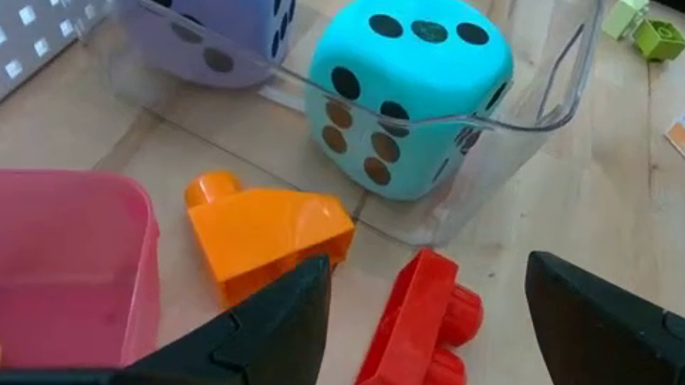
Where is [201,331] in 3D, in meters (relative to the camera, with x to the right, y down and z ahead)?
(-0.021, 0.021, 0.070)

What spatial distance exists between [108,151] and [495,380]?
22.3 cm

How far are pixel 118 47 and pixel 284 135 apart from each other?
0.117 meters

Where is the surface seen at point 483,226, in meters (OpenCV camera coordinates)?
(0.081, 0.019, 0.256)

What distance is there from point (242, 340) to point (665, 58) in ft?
1.529

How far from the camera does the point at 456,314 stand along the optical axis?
0.646ft

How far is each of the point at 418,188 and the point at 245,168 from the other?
0.094m

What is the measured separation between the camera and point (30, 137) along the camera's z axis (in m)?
0.247

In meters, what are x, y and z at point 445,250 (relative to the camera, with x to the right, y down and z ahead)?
(0.056, 0.031, 0.244)

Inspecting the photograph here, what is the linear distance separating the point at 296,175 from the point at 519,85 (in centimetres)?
18.7

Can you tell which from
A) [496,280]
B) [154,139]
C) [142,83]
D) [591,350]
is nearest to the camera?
[591,350]

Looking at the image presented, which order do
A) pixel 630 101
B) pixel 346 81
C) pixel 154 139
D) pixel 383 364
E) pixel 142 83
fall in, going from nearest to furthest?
1. pixel 383 364
2. pixel 346 81
3. pixel 154 139
4. pixel 142 83
5. pixel 630 101

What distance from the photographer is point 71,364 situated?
7.43 inches

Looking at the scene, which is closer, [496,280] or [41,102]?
[496,280]

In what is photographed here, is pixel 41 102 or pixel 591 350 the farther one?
pixel 41 102

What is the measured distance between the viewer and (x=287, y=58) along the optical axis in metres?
0.312

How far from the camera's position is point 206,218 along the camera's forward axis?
0.201m

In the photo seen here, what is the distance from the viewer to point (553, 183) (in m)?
0.283

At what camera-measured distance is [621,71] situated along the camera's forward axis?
1.218ft

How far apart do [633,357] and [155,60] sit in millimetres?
266

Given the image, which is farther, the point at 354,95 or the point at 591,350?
the point at 354,95

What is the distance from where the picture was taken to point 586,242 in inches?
10.25

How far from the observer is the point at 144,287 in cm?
14.9
